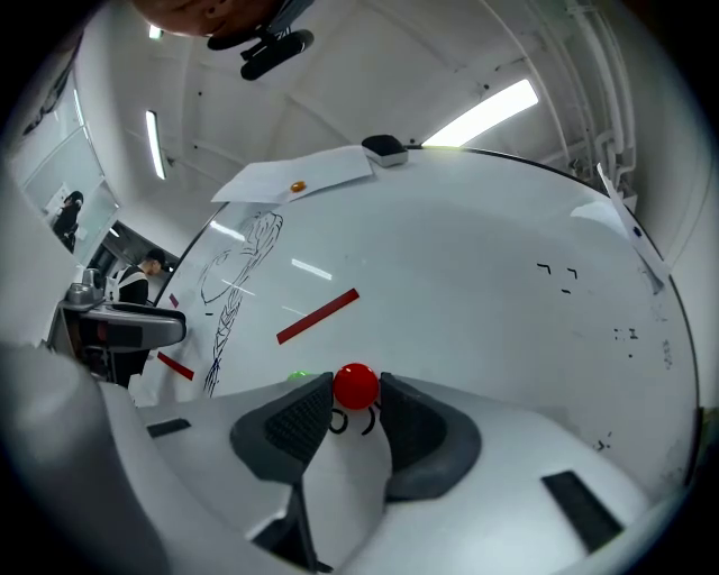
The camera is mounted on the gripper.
Query: Checking: how far is point (x=462, y=176) from the round red magnet at (x=356, y=386)?
A) 0.31 metres B) 0.19 metres
Result: A
Query: Tell me the distance between point (x=376, y=361) and point (x=470, y=362).
A) 0.13 metres B) 0.05 metres C) 0.06 metres D) 0.09 metres
Result: C
Query: Estimate the distance that separates point (x=388, y=210) and point (x=426, y=194).
A) 0.06 metres B) 0.04 metres
Result: A
Query: Which of point (x=426, y=194) and the round red magnet at (x=356, y=386) is the camera farther from?
A) point (x=426, y=194) B) the round red magnet at (x=356, y=386)
Result: A
Query: Q: distance between point (x=309, y=138) and point (x=219, y=228)?
A) 8.99 metres B) 2.48 metres C) 17.11 metres D) 4.73 metres
Result: B
Query: How far is point (x=309, y=138) from me, looking through this camera?
A) 0.47 metres B) 0.73 metres C) 1.15 metres D) 1.81 metres
Result: D
